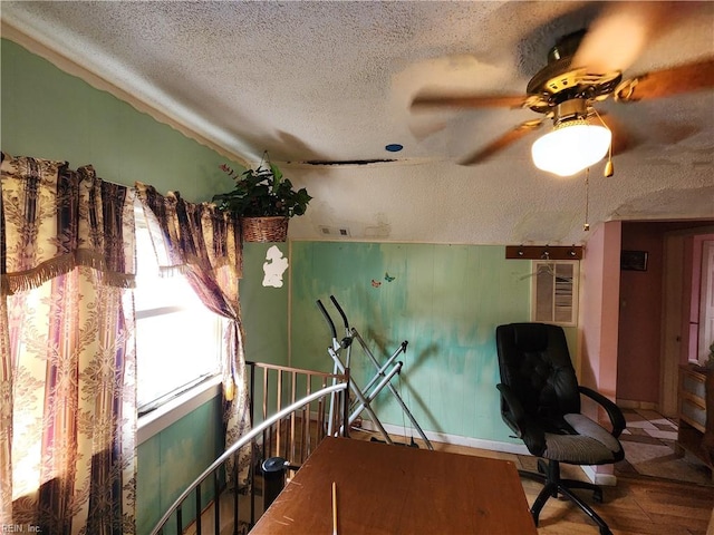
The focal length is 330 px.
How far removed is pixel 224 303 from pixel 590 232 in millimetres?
2793

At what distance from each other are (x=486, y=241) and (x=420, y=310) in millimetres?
850

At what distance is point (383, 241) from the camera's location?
3.08 metres

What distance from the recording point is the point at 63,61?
4.02 ft

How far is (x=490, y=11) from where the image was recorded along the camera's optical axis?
937 mm

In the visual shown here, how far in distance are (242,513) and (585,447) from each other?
2.18 meters

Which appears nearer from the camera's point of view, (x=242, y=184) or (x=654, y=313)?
(x=242, y=184)

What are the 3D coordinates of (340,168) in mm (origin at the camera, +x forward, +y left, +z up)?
(2432, 119, 728)

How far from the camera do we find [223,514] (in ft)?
6.82

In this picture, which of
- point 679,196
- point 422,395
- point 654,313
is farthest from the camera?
point 654,313

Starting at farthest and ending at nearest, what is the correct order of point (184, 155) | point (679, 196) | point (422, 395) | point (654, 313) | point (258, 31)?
point (654, 313), point (422, 395), point (679, 196), point (184, 155), point (258, 31)

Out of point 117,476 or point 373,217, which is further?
point 373,217

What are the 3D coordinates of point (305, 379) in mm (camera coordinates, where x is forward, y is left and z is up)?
(3400, 535, -1156)

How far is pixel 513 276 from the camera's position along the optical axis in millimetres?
2859

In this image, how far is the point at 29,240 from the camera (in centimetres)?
108

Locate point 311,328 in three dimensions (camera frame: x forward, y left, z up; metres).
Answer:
(3.30, 0.45, -0.61)

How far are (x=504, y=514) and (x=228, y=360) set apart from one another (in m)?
1.74

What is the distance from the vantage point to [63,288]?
3.99 feet

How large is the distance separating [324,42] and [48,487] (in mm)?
1826

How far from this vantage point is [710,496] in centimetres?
232

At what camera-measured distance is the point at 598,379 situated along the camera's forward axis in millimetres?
2529

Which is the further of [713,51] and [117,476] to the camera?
[117,476]

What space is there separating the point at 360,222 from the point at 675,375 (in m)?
3.77
